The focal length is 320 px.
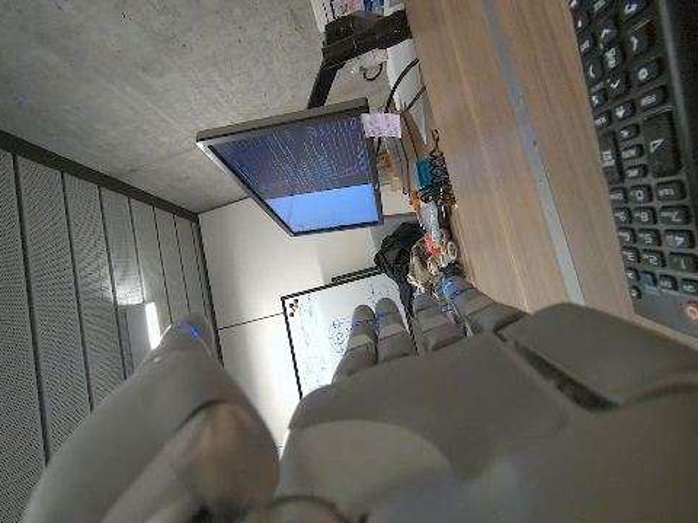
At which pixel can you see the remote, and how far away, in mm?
(658, 146), 127 mm

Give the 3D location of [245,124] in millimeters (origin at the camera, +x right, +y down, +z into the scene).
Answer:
(-221, -265, 681)

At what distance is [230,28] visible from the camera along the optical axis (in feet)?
3.765

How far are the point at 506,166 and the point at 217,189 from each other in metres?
2.261

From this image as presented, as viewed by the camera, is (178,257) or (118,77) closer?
(118,77)

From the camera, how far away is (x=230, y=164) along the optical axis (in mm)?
781

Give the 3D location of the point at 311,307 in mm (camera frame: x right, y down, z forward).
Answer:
(-249, 280, 2091)

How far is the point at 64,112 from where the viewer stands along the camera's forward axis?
52.02 inches

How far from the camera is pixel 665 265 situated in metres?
0.138

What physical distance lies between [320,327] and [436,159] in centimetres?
152.3

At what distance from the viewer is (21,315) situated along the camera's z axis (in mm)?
1213

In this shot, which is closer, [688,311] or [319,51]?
[688,311]

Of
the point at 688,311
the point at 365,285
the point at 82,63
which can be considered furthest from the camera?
the point at 365,285

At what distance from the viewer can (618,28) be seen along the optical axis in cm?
13.1

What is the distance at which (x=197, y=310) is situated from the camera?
231.8 centimetres

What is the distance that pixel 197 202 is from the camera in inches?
94.15

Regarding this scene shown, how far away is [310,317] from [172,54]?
1.431 meters

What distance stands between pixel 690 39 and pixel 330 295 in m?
1.992
